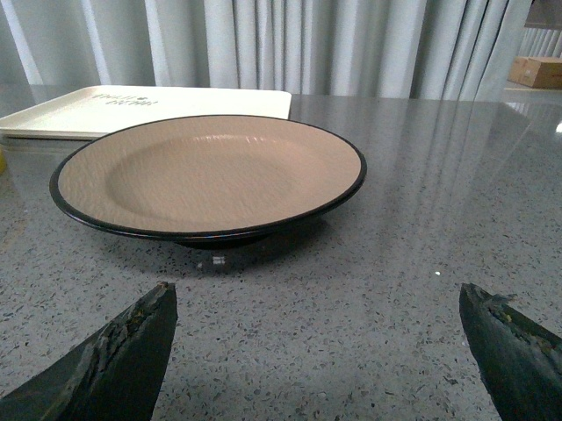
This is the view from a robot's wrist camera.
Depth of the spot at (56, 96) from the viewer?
660 millimetres.

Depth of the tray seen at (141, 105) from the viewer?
592 millimetres.

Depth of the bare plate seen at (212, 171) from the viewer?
308 millimetres.

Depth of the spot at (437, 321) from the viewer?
191 millimetres.

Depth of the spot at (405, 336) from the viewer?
182 millimetres.

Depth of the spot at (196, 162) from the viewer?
319 millimetres.

